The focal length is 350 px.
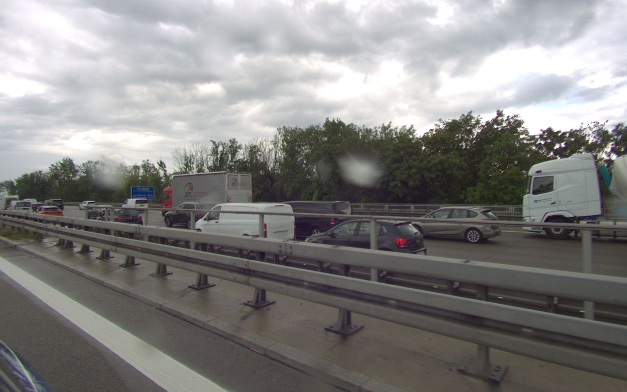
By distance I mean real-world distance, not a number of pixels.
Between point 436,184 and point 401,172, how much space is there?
11.5ft

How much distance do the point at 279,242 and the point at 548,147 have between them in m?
40.3

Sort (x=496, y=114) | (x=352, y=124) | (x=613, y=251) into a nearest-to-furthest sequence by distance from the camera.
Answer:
(x=613, y=251) < (x=496, y=114) < (x=352, y=124)

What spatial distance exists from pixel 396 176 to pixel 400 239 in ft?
81.2

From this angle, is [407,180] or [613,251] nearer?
[613,251]

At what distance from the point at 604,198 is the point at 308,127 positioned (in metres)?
65.4

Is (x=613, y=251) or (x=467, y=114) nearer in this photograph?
(x=613, y=251)

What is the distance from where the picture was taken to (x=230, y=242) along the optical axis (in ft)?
45.8

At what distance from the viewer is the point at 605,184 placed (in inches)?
622

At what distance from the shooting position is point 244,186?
89.4 ft

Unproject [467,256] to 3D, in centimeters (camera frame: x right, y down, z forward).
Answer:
(521, 198, 1215)

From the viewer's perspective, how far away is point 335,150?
42639mm

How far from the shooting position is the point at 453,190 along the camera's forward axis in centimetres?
3575

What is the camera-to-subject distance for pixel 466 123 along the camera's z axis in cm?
3814

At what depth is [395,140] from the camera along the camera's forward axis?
141 feet

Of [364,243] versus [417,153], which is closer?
[364,243]

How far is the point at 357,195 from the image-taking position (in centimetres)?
4438

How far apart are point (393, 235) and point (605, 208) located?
1231cm

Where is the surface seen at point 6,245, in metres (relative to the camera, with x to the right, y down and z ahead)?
(-9.51, 1.49, 10.61)

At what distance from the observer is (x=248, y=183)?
27642 millimetres

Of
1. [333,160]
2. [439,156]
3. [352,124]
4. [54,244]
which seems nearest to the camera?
[54,244]

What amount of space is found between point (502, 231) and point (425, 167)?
745 inches

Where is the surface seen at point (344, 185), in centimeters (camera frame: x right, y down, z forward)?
(380, -125, 4321)
